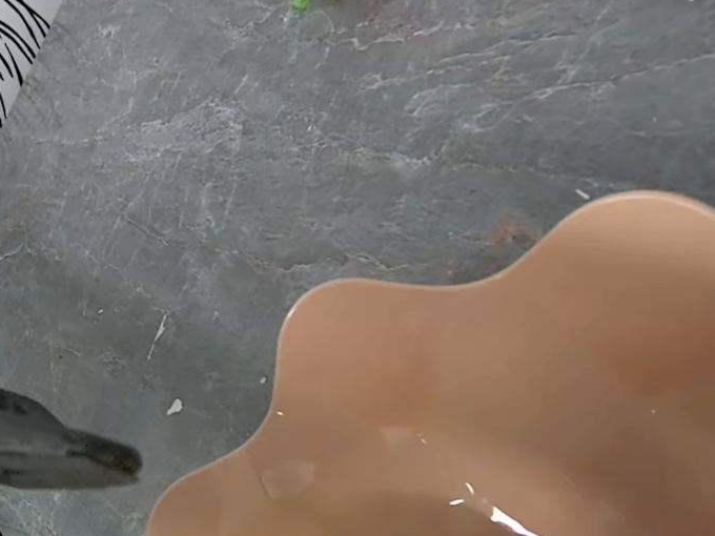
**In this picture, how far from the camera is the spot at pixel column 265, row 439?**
The depth is 266 millimeters.

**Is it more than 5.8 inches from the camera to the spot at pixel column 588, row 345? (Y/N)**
Y

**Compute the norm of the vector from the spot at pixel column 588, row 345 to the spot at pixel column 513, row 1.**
About 168 millimeters, straight-line.

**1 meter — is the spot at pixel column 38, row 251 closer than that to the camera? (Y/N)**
Y

